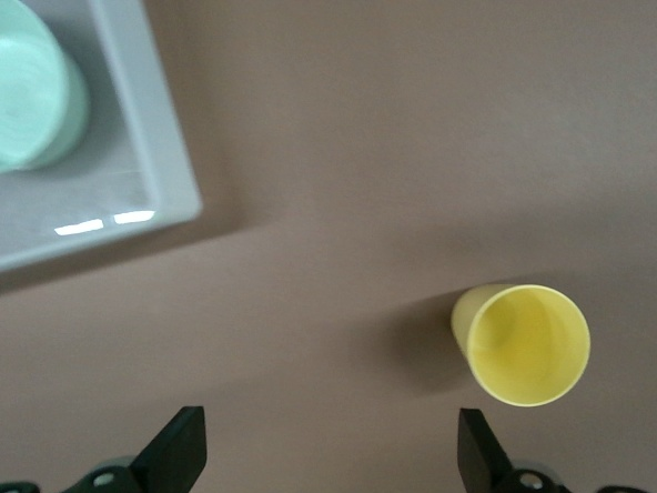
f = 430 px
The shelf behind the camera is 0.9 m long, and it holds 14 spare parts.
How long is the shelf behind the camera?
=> 0.9 m
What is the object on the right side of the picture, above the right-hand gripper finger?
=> A yellow cup
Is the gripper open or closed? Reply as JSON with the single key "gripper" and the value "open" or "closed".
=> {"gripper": "open"}
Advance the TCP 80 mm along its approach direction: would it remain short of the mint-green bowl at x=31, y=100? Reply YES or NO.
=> YES
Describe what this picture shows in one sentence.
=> A robot gripper with two black fingers is above a plain brownish surface holding a yellow cup and a pale tray with a mint-green round container in it.
